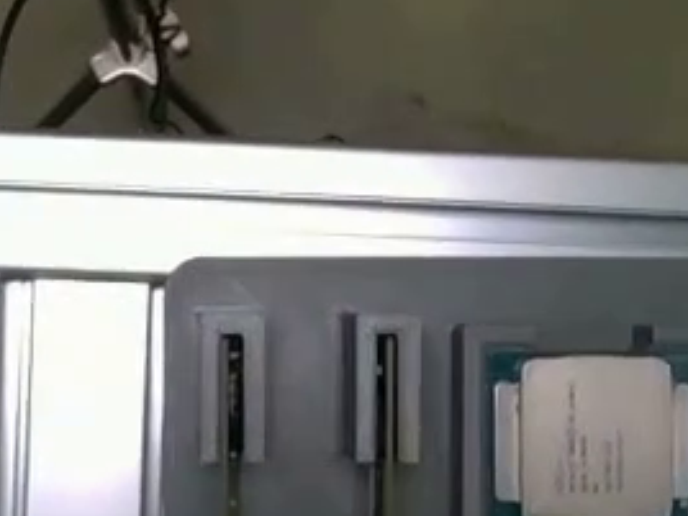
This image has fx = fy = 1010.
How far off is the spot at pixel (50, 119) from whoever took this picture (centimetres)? 80.0
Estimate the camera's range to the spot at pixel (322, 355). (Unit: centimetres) 25.4
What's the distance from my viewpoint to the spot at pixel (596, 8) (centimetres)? 119.6
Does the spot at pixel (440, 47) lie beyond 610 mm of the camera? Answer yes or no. Yes
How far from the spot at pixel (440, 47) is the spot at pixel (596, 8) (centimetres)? 18.4
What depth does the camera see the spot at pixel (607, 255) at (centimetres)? 28.0
